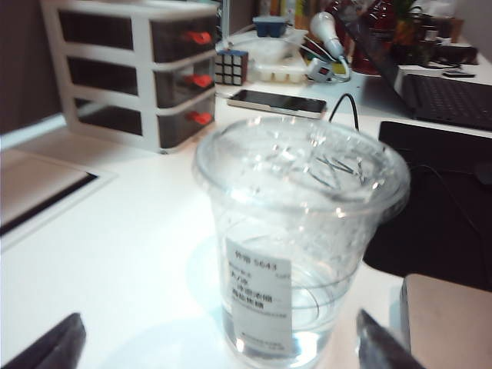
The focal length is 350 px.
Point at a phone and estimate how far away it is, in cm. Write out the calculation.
Location: (280, 102)
Edges: (229, 96), (325, 110)
Span in the image = √((325 − 229)² + (110 − 96)²) = 97 px
Real span ≈ 16.8 cm
Distance = focal length × real span / span in the image = 350 × 16.8 / 97 = 60.6 cm
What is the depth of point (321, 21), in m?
0.872
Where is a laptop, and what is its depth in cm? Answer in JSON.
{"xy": [450, 323], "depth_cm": 20.4}
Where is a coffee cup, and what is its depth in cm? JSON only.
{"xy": [300, 231], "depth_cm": 12.8}
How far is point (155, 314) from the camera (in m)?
0.223
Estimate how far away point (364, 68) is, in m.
0.906
